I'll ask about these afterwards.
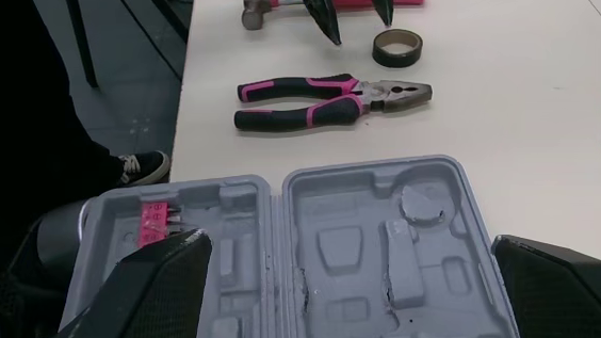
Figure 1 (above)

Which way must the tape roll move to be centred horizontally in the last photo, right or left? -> left
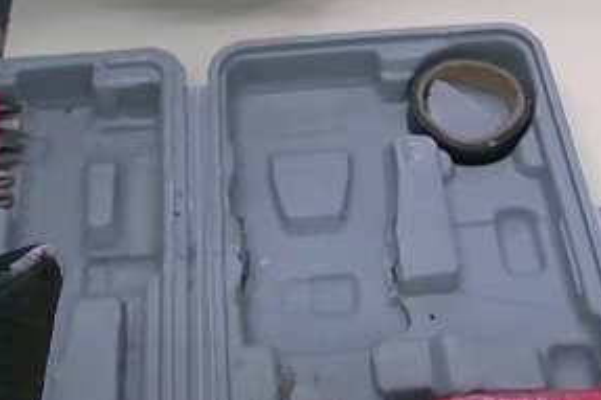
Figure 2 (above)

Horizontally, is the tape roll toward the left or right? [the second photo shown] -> right
